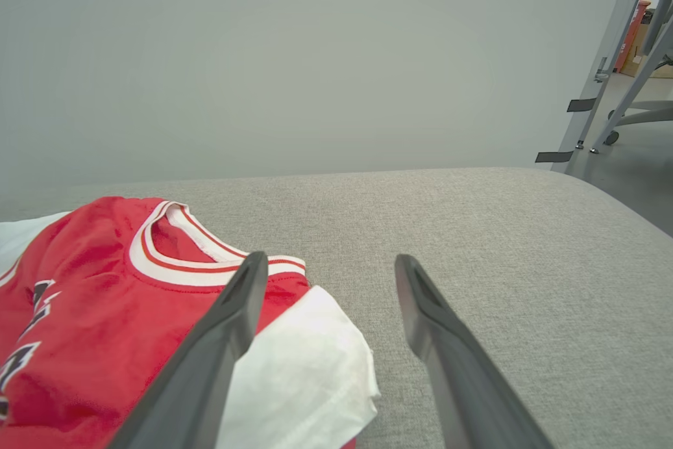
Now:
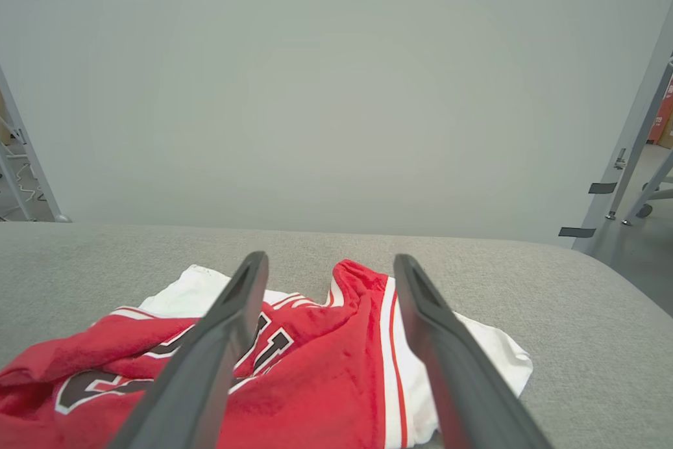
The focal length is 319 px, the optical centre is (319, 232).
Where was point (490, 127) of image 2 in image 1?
[462, 40]
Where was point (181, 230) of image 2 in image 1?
[106, 187]
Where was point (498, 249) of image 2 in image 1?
[477, 176]
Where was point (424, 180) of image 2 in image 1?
[392, 110]
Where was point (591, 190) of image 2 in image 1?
[570, 107]
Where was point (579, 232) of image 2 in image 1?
[556, 157]
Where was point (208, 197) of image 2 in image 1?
[148, 151]
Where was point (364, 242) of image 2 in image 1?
[326, 181]
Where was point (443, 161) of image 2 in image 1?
[411, 85]
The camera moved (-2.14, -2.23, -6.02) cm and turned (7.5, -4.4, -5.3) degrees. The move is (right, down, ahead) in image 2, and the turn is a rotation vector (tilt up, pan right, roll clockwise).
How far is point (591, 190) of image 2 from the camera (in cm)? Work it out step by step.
In image 1: (570, 107)
Lens distortion: too large to triangulate
Depth ≈ 57.5 cm
